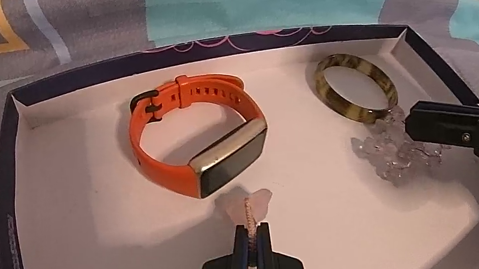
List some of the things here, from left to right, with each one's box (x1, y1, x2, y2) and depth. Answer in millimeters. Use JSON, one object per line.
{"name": "orange smart band", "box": [129, 74, 267, 198], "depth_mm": 125}
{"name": "brown patterned bangle", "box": [314, 54, 398, 124], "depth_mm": 182}
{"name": "clear bead bracelet", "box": [352, 106, 445, 185], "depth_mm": 172}

